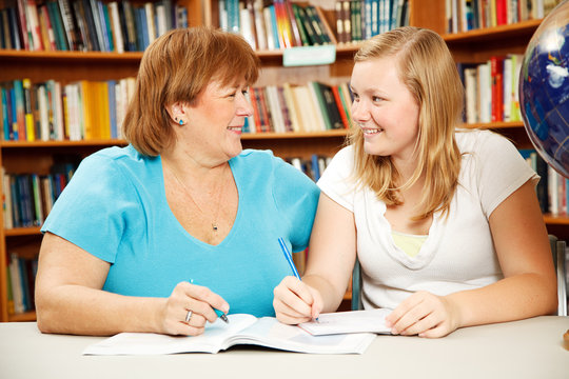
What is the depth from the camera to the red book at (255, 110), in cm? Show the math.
Edge pixels: (252, 88), (258, 132)
True span across the view ≈ 23.6 cm
Apparent span = √((258 - 252)² + (132 - 88)²) = 44 px
Focal length ≈ 610 px
Distance = focal length · true span / apparent span = 610 · 23.6 / 44 = 327.2 cm
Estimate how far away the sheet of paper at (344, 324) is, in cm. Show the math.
Edge pixels: (298, 325), (387, 323)
True span across the view ≈ 16.8 cm
Apparent span = √((387 - 298)² + (325 - 323)²) = 89 px
Distance = focal length · true span / apparent span = 610 · 16.8 / 89 = 115.1 cm
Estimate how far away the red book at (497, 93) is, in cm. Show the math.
Edge pixels: (496, 56), (497, 122)
True span across the view ≈ 30.9 cm
Apparent span = √((497 - 496)² + (122 - 56)²) = 66 px
Distance = focal length · true span / apparent span = 610 · 30.9 / 66 = 285.6 cm
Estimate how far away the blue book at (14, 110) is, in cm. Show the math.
Edge pixels: (11, 86), (15, 140)
True span across the view ≈ 26.3 cm
Apparent span = √((15 - 11)² + (140 - 86)²) = 54 px
Distance = focal length · true span / apparent span = 610 · 26.3 / 54 = 297.1 cm
